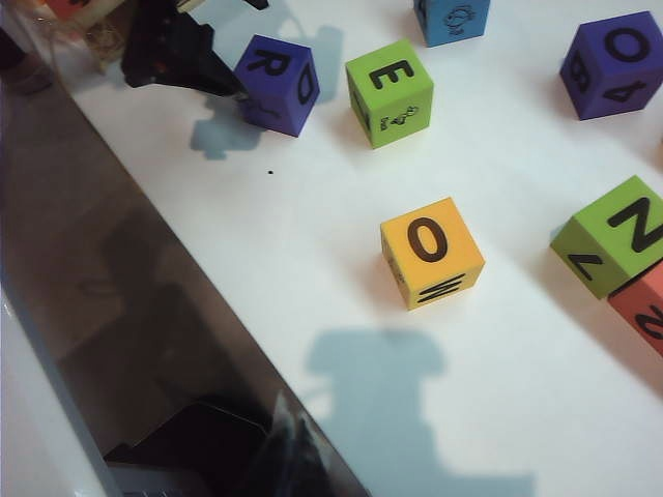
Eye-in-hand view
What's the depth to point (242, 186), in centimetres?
Point (242, 186) sits about 38.4 centimetres away.
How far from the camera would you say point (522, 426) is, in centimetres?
Estimated at 29.8 centimetres.
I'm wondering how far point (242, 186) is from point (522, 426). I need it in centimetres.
Estimated: 26.6 centimetres.
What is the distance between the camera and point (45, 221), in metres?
That's 1.334 metres.
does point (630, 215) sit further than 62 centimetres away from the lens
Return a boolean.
False
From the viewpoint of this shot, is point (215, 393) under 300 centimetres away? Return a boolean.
True
